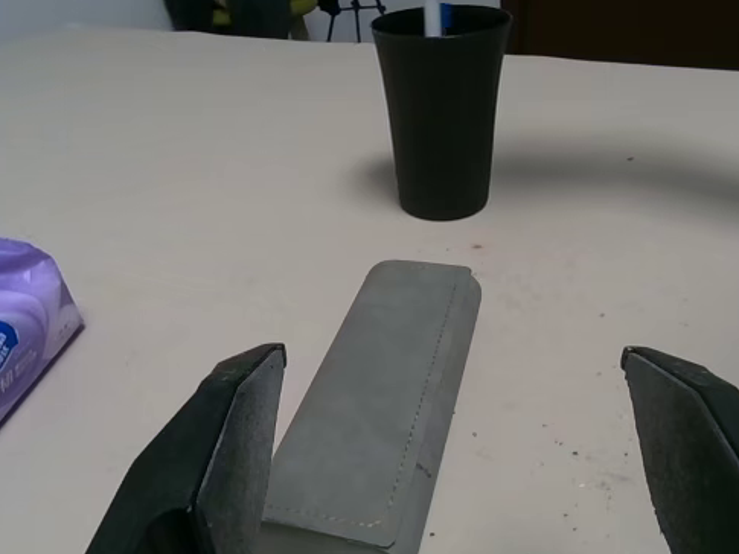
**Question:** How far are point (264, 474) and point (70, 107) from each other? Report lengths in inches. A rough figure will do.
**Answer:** 26 in

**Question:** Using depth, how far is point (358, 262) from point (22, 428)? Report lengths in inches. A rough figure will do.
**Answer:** 7 in

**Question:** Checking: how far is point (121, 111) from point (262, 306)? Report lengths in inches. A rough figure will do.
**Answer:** 16 in

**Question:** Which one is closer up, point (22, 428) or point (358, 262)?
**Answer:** Point (22, 428)

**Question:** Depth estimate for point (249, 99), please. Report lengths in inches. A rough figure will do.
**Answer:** 25 in

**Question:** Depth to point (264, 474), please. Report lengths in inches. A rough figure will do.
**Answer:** 4 in

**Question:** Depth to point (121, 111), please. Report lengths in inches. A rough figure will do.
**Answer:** 25 in

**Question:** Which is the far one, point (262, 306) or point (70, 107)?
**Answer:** Point (70, 107)

